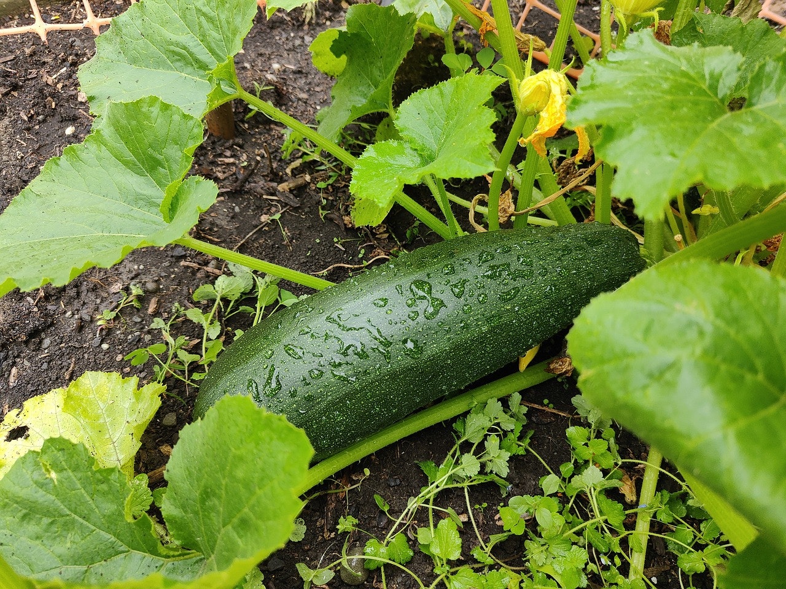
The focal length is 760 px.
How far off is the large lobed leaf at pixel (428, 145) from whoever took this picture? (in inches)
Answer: 21.9 in, roughly.
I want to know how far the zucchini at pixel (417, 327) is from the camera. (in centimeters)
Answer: About 59.1 cm from the camera.
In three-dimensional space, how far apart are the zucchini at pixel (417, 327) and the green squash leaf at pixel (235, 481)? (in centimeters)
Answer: My estimate is 20.3 cm.
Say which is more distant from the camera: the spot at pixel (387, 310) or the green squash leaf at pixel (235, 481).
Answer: The spot at pixel (387, 310).
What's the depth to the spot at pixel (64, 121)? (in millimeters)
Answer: Depth: 789 mm.
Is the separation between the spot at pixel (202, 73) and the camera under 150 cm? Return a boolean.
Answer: true
